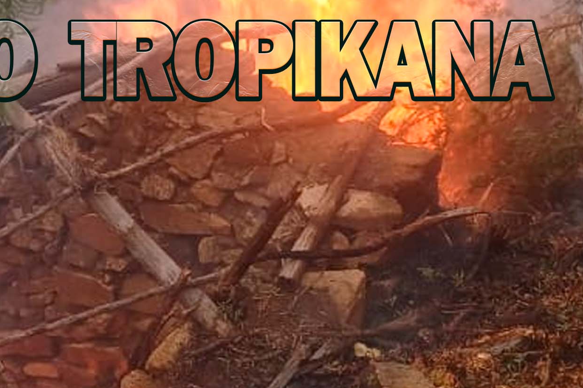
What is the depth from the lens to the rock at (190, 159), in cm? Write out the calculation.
Opposite edges: (167, 164), (221, 148)
Physical span across the view ≈ 39.9 cm
Apparent span = √((221 - 167)² + (164 - 148)²) = 56 px
Focal length ≈ 870 px
Distance from the camera = focal length · physical span / apparent span = 870 · 39.9 / 56 = 619.9 cm
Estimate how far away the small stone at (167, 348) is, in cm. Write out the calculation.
Opposite edges: (188, 324), (150, 372)
Physical span across the view ≈ 32.6 cm
Apparent span = √((188 - 150)² + (372 - 324)²) = 61 px
Distance from the camera = focal length · physical span / apparent span = 870 · 32.6 / 61 = 465.0 cm
